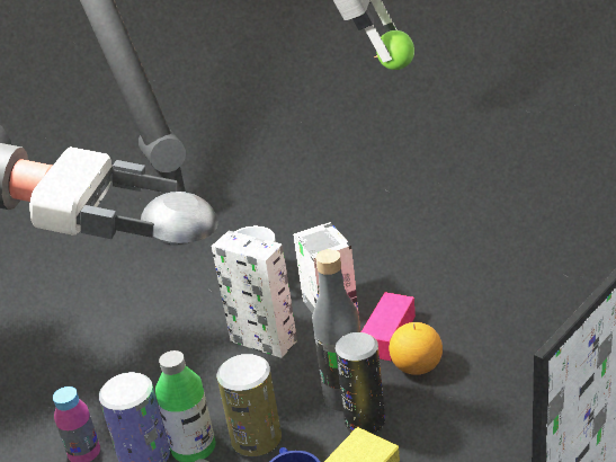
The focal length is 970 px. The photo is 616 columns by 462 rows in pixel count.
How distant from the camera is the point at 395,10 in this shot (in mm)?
2485

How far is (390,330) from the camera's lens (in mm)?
1355

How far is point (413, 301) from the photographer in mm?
1416

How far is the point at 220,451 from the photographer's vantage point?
1248mm

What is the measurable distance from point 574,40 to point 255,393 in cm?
138.8

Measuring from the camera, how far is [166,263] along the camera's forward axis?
1.629 meters

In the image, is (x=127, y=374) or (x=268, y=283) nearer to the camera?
(x=127, y=374)

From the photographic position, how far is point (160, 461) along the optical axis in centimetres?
122.6

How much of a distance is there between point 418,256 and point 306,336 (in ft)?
0.834

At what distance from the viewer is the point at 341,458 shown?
117.0 cm

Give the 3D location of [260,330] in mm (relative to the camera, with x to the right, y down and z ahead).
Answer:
(-68, 142, 1381)

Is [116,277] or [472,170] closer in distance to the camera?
[116,277]

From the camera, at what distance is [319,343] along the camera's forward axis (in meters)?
1.235

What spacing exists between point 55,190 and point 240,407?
0.347m

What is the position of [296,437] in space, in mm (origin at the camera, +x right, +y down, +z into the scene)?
(-15, 268, 1253)

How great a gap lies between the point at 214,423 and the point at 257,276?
204 millimetres

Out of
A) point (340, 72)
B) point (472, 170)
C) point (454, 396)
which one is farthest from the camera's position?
point (340, 72)
